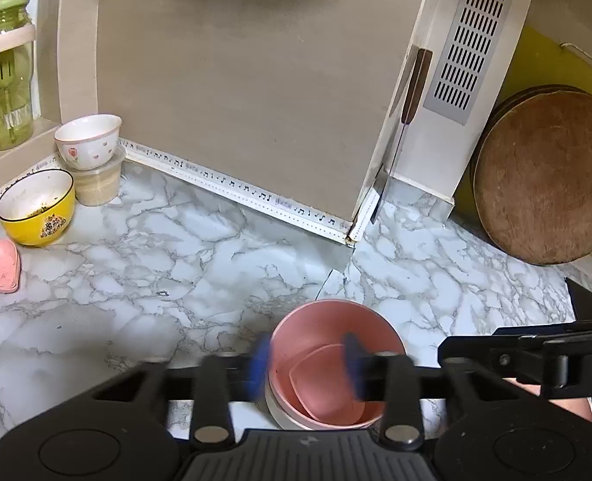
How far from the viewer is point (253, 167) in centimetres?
41.3

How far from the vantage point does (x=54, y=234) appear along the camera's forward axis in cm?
35.2

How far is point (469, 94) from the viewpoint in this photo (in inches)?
17.62

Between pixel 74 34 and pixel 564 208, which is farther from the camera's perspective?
pixel 564 208

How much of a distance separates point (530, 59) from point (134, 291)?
29.54 inches

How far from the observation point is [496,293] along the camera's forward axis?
0.469 metres

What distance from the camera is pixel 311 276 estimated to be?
1.384 ft

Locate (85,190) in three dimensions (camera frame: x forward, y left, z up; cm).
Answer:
(42.6, 32.7, 8.2)

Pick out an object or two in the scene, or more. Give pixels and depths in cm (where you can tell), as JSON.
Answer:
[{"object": "pink bowl", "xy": [311, 332], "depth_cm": 27.3}, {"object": "yellow bowl", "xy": [35, 208]}, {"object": "white flowered bowl", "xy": [90, 141], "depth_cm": 36.8}, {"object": "green bottle", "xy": [5, 71]}, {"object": "round wooden board", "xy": [554, 176], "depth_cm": 43.6}]

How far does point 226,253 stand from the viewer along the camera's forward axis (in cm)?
42.6

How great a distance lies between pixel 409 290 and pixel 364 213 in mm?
127

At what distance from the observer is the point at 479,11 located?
0.359m

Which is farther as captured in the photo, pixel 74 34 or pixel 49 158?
pixel 49 158

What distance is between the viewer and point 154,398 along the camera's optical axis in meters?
0.072

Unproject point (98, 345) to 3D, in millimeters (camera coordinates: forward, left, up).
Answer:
(286, 211, -107)

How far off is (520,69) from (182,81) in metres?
0.583

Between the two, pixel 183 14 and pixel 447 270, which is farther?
pixel 447 270

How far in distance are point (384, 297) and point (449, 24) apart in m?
0.446
